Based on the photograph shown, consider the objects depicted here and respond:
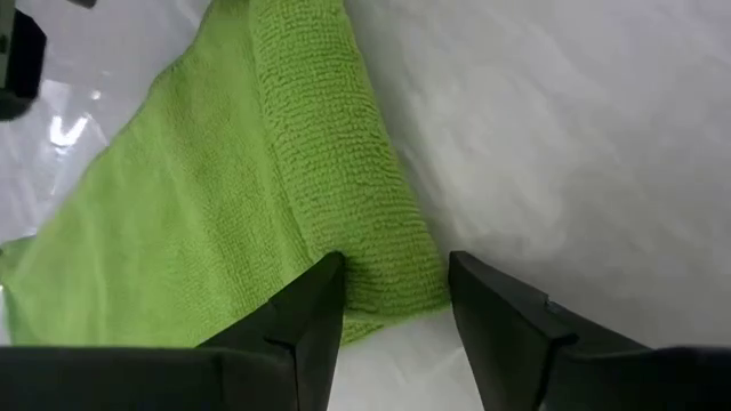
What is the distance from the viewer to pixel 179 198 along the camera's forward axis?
17.4cm

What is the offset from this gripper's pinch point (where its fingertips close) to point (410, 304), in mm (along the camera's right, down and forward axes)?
(2, 9, 1)

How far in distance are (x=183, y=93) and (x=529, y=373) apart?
0.180 m

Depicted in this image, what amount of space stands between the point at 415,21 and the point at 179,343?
174 millimetres

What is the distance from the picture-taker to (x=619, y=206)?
0.098 m

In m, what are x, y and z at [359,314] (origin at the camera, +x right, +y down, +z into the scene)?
(-0.003, 0.033, 0.114)

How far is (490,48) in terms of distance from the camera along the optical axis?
0.379ft

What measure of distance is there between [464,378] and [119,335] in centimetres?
18.8

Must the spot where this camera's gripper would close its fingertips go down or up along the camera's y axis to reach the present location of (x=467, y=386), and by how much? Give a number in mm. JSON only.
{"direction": "down", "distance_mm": 38}

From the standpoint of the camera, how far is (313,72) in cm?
12.3

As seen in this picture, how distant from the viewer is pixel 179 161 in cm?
17.2

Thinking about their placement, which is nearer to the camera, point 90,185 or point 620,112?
point 620,112

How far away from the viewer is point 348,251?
11.5 cm

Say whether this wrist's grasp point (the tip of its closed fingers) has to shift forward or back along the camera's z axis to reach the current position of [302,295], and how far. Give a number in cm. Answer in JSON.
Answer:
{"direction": "back", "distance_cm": 3.4}

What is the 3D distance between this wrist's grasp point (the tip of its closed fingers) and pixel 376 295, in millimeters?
11

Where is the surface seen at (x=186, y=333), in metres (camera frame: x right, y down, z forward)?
(-0.086, 0.059, 0.173)

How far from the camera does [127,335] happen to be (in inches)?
7.82

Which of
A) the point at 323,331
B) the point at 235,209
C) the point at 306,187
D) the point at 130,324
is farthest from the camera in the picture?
the point at 130,324

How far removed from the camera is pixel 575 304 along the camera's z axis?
4.05 inches

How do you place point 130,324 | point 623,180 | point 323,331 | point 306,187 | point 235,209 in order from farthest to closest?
point 130,324 → point 235,209 → point 306,187 → point 623,180 → point 323,331

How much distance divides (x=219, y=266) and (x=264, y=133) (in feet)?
0.195

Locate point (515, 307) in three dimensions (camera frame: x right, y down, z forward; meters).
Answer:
(0.029, 0.019, 0.073)

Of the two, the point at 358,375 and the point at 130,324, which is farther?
the point at 130,324

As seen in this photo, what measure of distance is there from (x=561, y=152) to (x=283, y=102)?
89 mm

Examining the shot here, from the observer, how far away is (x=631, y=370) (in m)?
0.046
